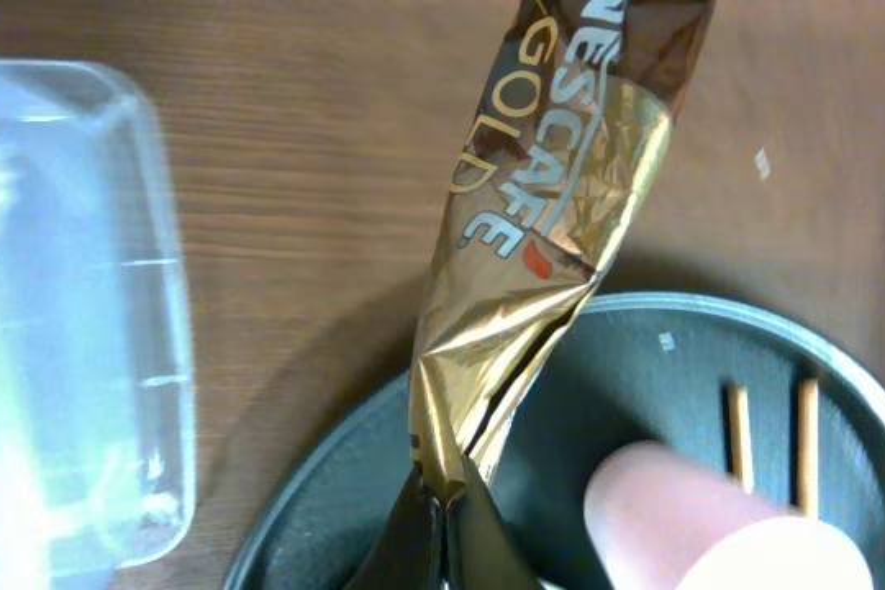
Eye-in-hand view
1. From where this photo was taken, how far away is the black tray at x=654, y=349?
9.5 inches
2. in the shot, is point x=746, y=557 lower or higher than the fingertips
lower
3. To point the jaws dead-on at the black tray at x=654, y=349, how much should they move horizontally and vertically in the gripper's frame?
right 3.6 inches / down 2.2 inches
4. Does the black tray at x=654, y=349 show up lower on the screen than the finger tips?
no
